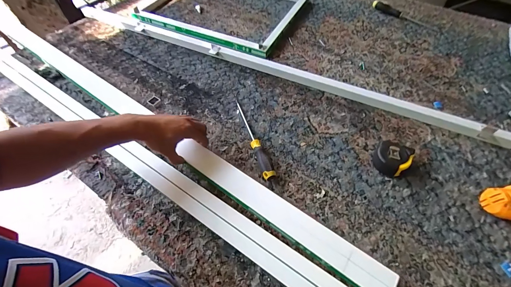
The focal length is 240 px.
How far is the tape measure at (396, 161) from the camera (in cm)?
50.2
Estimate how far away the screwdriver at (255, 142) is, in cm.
55.3
